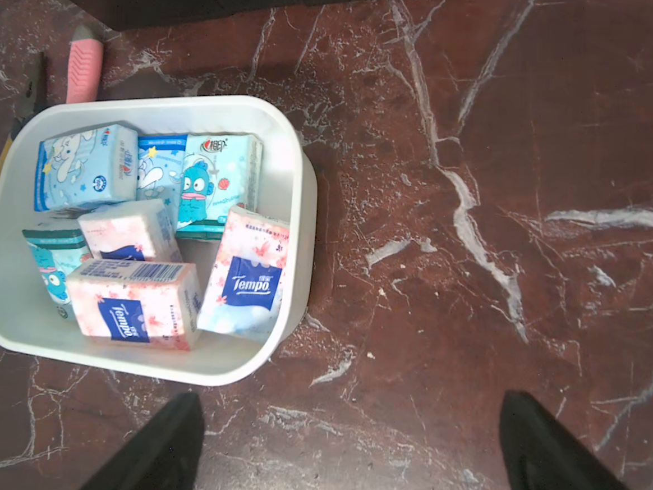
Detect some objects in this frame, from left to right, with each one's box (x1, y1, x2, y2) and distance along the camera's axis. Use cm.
1. blue tissue pack: [22, 218, 92, 319]; 27.1 cm
2. blue tissue pack: [34, 124, 137, 212]; 27.3 cm
3. pink handled tool: [66, 25, 103, 103]; 35.6 cm
4. pink tissue pack: [67, 259, 201, 350]; 24.1 cm
5. pink tissue pack: [78, 199, 182, 263]; 25.7 cm
6. blue tissue pack: [136, 135, 187, 226]; 29.4 cm
7. blue tissue pack: [176, 134, 262, 240]; 27.7 cm
8. pink tissue pack: [199, 207, 289, 342]; 24.6 cm

